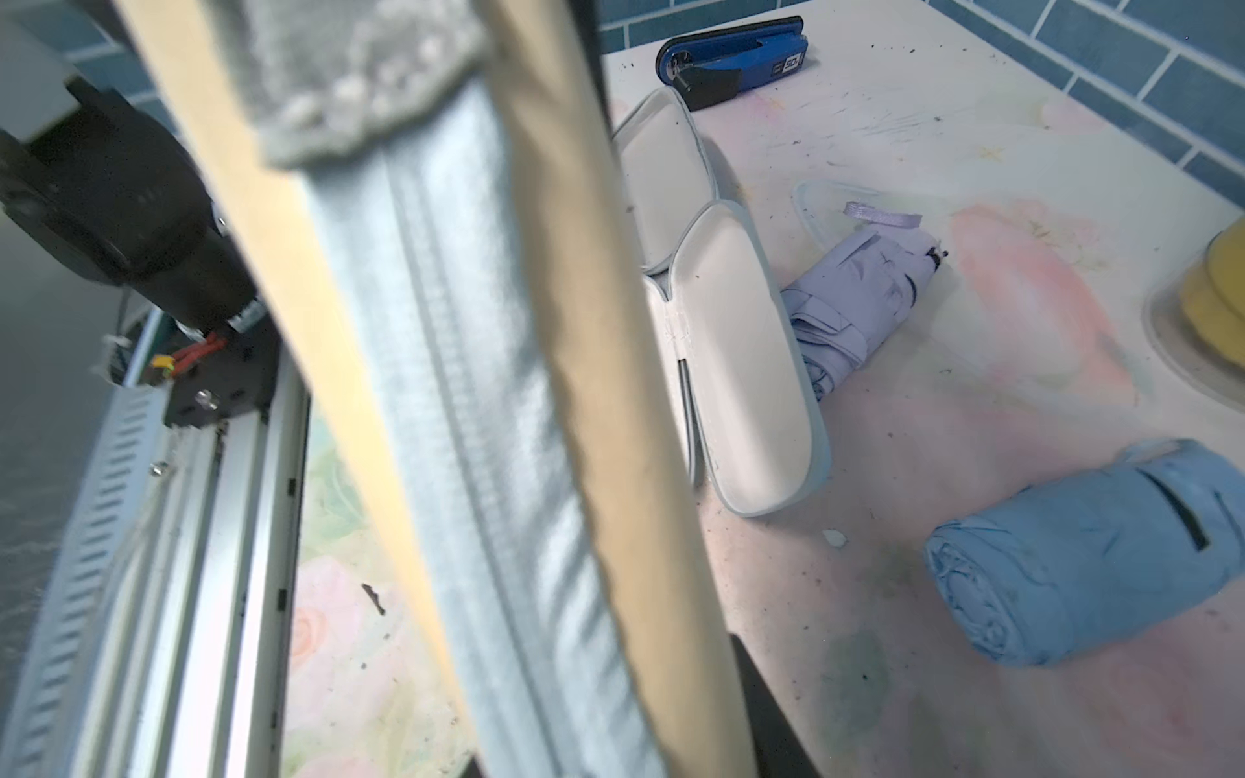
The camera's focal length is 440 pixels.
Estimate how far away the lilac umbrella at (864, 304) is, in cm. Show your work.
Actual span ≈ 6.3 cm
Opposite edges: (813, 266), (895, 328)
Span in the image = √((895 − 813)² + (328 − 266)²) = 103 px
Depth = focal length × actual span / span in the image = 440 × 6.3 / 103 = 26.9 cm
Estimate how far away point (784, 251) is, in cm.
35.2
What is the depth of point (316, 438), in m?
0.303
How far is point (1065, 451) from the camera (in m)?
0.258
